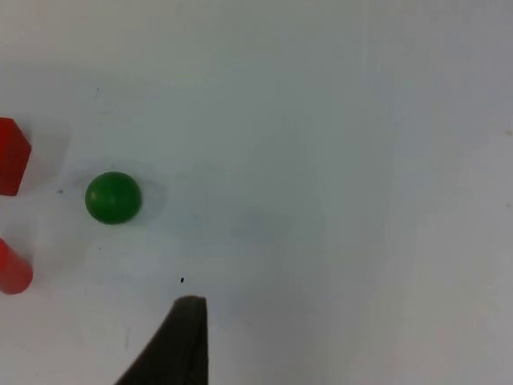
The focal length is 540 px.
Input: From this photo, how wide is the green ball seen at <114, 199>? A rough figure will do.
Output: 4 centimeters.
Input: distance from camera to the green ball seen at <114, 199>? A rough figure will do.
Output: 42 centimeters.
